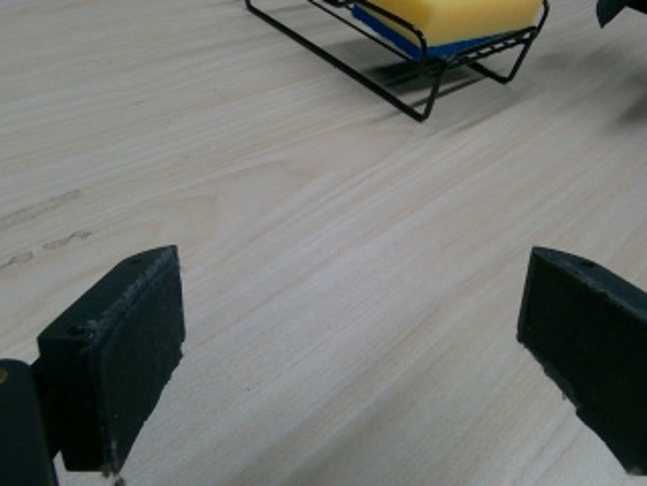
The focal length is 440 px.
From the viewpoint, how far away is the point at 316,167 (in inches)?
9.33

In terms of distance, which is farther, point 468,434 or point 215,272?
point 215,272

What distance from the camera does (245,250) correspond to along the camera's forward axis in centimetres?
19.1

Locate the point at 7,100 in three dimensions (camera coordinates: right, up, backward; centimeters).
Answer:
(-17.4, 7.8, -23.4)

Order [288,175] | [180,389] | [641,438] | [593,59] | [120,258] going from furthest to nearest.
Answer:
[593,59], [288,175], [120,258], [180,389], [641,438]

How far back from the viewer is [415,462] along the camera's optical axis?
14.4 cm

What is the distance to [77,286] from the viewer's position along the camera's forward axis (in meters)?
0.167

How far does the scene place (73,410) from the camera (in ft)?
0.216

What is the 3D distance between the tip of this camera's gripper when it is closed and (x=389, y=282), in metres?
0.083

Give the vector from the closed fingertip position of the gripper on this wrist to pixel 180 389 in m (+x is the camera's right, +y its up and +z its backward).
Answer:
(-0.056, -0.043, -0.035)

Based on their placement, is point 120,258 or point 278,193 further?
point 278,193

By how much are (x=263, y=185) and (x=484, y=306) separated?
0.118 m

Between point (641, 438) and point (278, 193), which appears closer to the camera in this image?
point (641, 438)

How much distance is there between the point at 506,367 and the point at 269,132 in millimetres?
171

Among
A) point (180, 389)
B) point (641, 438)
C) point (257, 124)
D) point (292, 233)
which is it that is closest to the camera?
point (641, 438)

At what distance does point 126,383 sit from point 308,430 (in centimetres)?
8.7

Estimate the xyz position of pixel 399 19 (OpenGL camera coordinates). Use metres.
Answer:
(0.044, 0.129, -0.252)

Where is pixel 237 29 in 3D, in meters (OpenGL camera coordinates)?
(-0.066, 0.164, -0.332)

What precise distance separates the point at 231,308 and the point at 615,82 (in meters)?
0.385

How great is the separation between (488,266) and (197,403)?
14.2 cm

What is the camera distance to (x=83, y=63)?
26.9 centimetres

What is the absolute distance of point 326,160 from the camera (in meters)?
0.242

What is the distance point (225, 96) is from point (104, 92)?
0.070m

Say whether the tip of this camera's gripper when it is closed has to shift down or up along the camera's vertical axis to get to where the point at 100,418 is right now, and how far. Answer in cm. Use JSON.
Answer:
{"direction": "down", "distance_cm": 2.1}

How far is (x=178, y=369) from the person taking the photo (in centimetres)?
15.2

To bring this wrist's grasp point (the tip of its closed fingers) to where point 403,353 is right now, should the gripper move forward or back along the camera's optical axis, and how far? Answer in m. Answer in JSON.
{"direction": "forward", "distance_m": 0.058}

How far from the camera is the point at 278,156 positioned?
0.780 feet
